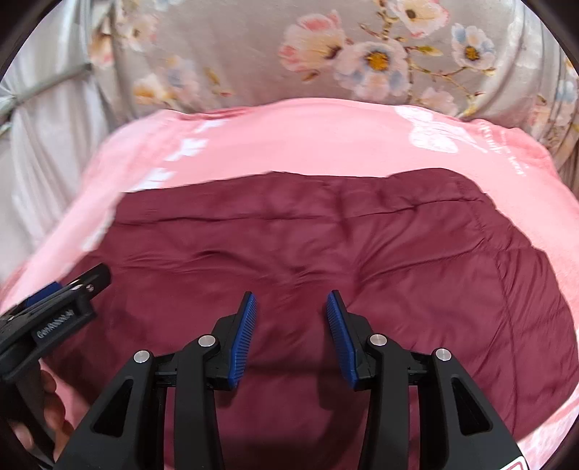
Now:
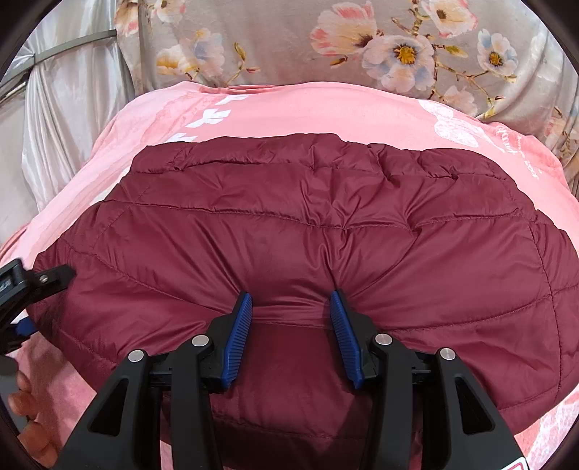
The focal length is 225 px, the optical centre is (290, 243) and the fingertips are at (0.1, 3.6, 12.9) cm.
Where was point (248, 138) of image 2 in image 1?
[213, 182]
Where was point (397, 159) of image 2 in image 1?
[353, 197]
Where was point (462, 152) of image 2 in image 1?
[429, 173]
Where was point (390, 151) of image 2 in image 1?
[348, 185]
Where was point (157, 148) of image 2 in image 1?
[133, 197]
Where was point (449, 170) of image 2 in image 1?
[411, 200]
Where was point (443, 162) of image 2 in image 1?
[404, 192]
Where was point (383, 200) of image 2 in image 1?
[333, 252]
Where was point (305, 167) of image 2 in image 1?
[260, 221]
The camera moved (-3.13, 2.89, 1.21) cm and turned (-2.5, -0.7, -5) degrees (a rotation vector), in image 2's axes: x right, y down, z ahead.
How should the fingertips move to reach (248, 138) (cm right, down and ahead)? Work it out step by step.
Same point in image 1: (213, 182)
Lens distortion: too large to triangulate
Estimated depth ~ 21.9 cm
Right of the camera ~ -4.5 cm
Down from the camera ~ -11.2 cm
From the fingertips = (right, down, depth) - fingertips = (-4.5, -11.2, 21.9) - (0.1, 3.6, 12.9) = (-4.6, -14.8, 9.0) cm
Between the fingers? no
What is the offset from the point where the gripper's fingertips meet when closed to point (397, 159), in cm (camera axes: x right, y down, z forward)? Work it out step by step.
Same point in image 1: (353, 197)
Lens distortion: too large to triangulate
Estimated depth ~ 17.7 cm
Right of the camera ~ 9.6 cm
Down from the camera ~ -7.6 cm
From the fingertips = (right, down, depth) - fingertips = (9.6, -7.6, 17.7) - (0.1, 3.6, 12.9) = (9.5, -11.2, 4.8) cm
Between the fingers? no
